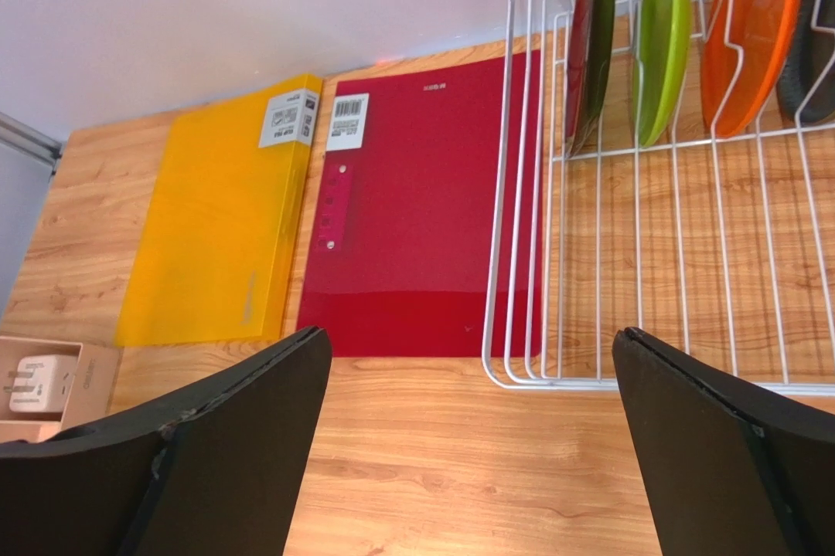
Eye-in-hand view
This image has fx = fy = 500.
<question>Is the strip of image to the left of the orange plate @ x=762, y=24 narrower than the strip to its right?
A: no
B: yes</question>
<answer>A: no</answer>
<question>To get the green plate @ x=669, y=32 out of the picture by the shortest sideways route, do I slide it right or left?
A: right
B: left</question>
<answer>A: right</answer>
